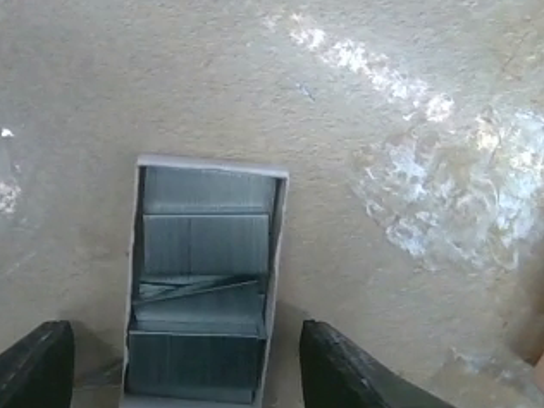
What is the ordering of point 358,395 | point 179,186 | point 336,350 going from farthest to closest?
point 179,186, point 336,350, point 358,395

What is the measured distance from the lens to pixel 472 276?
0.505 feet

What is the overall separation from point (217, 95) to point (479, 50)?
0.054 m

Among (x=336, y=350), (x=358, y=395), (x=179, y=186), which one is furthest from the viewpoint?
(x=179, y=186)

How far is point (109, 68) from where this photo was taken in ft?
0.456

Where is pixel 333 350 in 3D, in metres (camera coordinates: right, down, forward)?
(0.011, 0.027, 0.124)

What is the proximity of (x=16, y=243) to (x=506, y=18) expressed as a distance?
0.369ft

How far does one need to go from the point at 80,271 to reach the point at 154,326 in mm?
20

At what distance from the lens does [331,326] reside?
0.152 meters

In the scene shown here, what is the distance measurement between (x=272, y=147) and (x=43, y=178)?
49 mm

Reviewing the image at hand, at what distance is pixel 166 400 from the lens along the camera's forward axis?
0.491ft

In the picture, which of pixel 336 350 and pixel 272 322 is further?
pixel 272 322

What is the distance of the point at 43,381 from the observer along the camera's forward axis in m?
0.115

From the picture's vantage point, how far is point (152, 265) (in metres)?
0.145

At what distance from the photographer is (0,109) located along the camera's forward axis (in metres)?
0.138

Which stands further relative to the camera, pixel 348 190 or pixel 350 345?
pixel 348 190

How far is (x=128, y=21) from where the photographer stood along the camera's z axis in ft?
0.453

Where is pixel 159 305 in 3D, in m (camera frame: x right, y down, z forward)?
(-0.025, 0.022, 0.146)

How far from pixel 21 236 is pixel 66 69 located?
37mm

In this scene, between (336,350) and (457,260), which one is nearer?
(336,350)

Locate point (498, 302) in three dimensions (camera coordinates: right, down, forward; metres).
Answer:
(0.050, 0.022, 0.156)

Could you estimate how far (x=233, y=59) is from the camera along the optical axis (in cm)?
14.2

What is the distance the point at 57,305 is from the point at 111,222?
2.2 cm
